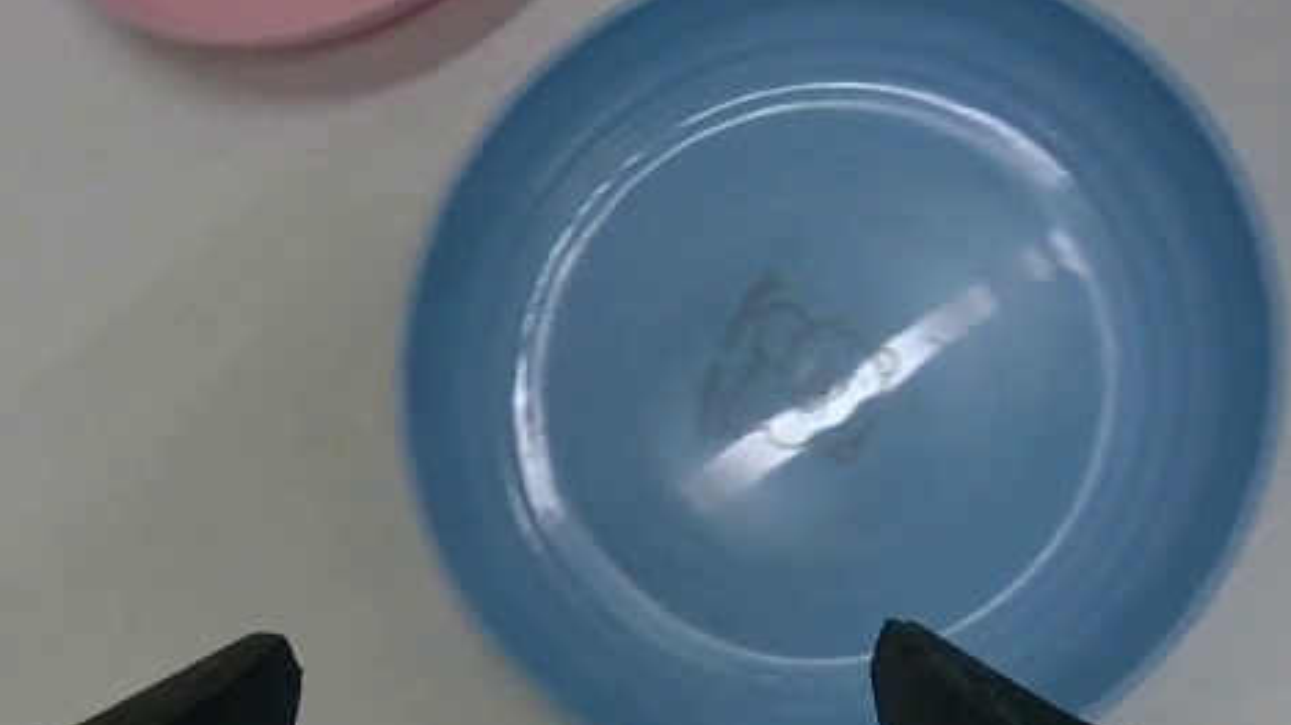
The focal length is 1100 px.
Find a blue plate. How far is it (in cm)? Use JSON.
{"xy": [845, 307], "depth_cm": 26.9}
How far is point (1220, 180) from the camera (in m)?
0.24
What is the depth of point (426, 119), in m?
0.31
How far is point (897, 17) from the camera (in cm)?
26.3
